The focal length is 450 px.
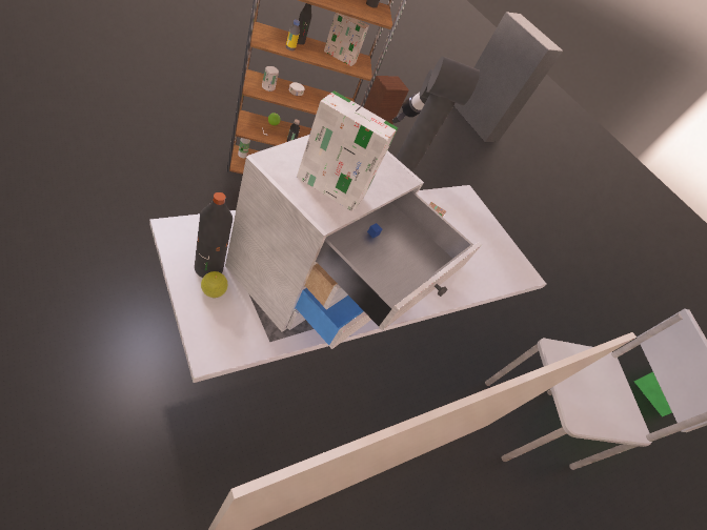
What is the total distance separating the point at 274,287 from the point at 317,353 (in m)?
1.03

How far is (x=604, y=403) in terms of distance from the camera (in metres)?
2.01

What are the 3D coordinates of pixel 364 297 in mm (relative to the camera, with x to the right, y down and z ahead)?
(23, 72, 1022)

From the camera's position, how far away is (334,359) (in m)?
2.22

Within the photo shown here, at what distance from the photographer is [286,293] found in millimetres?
1210

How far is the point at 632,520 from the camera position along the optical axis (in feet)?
7.38

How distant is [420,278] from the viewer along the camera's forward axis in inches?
45.98

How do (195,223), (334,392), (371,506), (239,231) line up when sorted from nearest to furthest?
(239,231), (195,223), (371,506), (334,392)

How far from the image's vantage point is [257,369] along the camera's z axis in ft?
6.71

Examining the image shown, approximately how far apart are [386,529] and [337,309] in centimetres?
109.6

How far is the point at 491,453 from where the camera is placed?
2.20 meters

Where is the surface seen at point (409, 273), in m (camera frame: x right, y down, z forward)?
(0.141, 0.023, 1.164)

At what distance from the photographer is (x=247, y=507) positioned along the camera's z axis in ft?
3.55

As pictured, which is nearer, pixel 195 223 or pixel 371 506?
pixel 195 223

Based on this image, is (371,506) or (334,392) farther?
(334,392)

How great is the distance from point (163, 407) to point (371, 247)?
3.993 feet

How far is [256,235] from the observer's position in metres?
1.19

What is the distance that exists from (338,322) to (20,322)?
1467 millimetres

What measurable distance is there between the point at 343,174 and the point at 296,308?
0.42 meters

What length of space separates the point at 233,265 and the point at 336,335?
416 mm

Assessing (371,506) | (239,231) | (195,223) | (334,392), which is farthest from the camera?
(334,392)

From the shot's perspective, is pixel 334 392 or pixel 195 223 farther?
pixel 334 392

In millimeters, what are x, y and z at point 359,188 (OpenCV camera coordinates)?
(11, -172, 1026)
